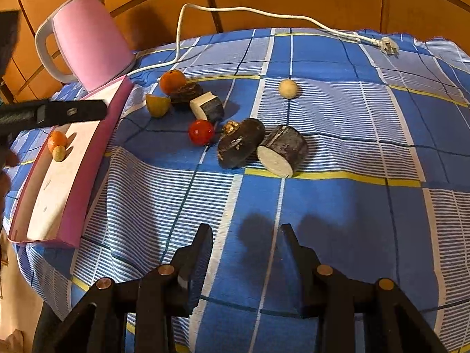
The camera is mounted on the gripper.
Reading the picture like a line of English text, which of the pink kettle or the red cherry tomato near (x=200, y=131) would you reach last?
the red cherry tomato
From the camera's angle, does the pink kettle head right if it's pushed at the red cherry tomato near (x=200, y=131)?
yes
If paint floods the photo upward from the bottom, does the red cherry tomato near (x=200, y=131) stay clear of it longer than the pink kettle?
no
